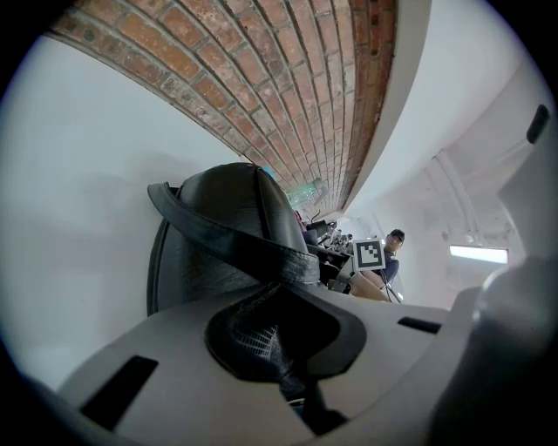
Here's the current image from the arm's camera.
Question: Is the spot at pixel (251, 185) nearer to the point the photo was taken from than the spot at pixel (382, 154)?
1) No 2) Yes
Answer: 2) Yes

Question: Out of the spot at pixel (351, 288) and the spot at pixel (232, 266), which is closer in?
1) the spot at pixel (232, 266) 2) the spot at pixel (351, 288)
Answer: 1) the spot at pixel (232, 266)

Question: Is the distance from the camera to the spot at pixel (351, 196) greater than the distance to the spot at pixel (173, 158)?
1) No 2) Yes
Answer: 2) Yes

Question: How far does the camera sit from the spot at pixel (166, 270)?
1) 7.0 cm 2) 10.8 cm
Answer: 2) 10.8 cm

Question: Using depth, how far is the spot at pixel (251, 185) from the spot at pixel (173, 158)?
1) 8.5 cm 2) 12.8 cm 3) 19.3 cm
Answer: 3) 19.3 cm

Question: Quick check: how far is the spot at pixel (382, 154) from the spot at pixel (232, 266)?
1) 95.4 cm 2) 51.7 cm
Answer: 1) 95.4 cm

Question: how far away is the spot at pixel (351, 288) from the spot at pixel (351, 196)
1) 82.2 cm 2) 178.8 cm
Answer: 2) 178.8 cm

